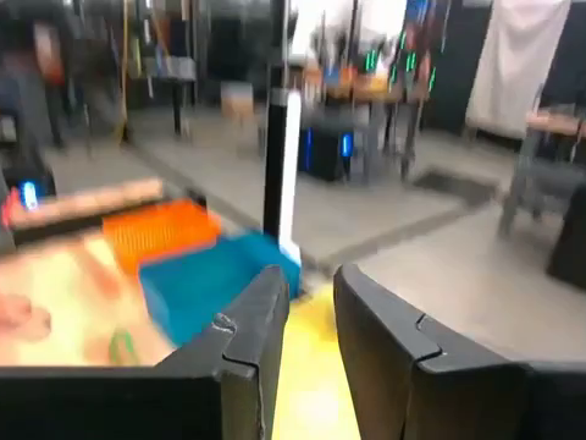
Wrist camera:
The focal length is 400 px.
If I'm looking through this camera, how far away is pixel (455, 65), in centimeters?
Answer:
Estimated at 477.7 centimeters.
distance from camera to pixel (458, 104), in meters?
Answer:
Pixel (458, 104) sits about 4.884 meters away.
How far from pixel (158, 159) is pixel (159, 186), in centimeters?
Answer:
They're about 295.2 centimeters apart.
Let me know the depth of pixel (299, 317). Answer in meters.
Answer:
About 0.445 meters.
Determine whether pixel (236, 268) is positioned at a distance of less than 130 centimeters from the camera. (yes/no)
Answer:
Yes.
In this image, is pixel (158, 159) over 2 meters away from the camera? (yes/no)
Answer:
Yes.
